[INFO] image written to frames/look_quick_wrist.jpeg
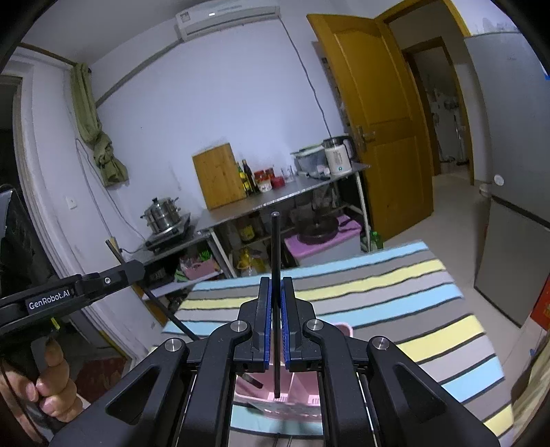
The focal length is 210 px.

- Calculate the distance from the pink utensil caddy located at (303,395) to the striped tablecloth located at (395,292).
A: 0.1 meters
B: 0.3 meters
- B
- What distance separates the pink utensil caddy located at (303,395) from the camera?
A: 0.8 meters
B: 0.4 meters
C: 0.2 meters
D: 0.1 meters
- C
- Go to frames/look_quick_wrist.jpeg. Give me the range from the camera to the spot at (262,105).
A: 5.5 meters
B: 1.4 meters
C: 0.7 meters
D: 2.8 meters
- B
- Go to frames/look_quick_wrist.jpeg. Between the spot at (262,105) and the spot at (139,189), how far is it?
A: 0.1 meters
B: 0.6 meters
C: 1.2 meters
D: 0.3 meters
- C
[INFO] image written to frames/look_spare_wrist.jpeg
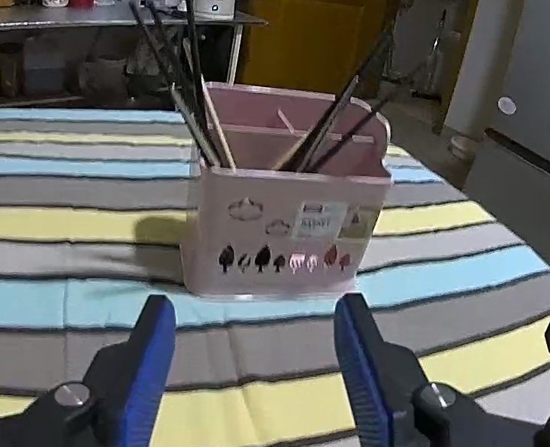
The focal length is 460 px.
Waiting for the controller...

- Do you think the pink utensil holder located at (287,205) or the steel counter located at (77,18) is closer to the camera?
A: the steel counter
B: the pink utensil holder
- B
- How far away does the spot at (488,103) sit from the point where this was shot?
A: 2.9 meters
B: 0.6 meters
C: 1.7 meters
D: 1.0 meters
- A
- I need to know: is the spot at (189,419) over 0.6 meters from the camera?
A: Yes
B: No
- B
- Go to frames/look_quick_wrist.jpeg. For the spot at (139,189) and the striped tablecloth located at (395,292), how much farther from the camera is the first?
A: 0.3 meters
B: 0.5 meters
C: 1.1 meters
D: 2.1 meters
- C
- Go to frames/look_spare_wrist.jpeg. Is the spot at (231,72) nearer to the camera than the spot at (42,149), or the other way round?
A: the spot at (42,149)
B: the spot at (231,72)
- A
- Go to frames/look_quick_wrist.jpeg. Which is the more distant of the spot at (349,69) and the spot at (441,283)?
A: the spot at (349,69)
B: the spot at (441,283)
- A
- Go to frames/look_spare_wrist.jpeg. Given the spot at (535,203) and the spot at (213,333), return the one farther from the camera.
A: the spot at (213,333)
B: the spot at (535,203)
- B
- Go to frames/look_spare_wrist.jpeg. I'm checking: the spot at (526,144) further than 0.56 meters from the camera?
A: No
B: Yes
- B
